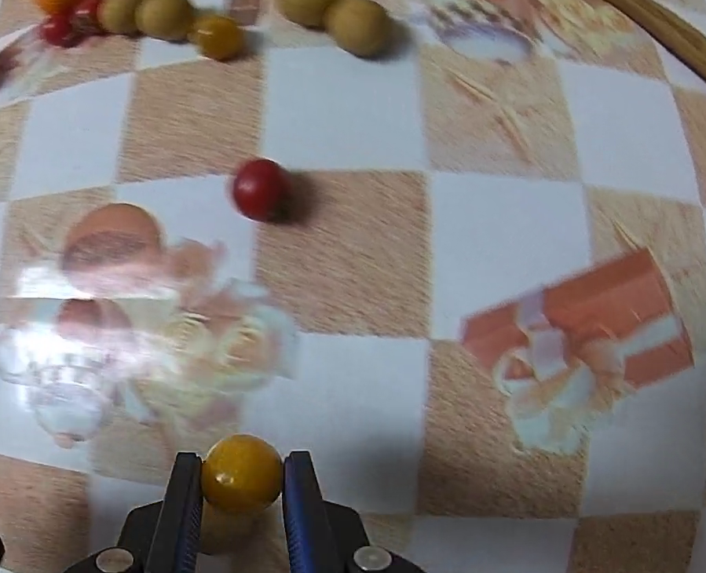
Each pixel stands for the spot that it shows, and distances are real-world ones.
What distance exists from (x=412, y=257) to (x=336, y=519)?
0.106m

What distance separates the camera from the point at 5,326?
0.601 ft

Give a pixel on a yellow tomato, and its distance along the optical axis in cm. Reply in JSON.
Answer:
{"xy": [241, 472], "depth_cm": 10.7}

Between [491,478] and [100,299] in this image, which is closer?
[491,478]

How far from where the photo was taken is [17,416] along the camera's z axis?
0.175 metres

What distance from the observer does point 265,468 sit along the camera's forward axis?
0.361ft

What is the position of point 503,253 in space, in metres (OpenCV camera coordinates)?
(0.057, -0.013, 0.177)

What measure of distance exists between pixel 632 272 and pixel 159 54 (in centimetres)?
23.2

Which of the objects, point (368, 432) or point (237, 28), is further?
point (237, 28)

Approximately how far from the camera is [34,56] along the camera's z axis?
0.215 m

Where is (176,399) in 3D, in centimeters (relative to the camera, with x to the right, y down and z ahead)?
(-6.7, 4.3, 17.3)

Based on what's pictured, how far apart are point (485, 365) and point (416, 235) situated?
0.175 feet

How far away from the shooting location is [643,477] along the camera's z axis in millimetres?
157

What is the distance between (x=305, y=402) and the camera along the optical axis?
17.0 cm

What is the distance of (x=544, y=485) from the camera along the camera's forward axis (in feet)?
0.523

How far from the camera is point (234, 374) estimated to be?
17.3 centimetres

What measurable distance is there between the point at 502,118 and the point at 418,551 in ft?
0.560

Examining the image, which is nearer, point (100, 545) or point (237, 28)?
point (100, 545)
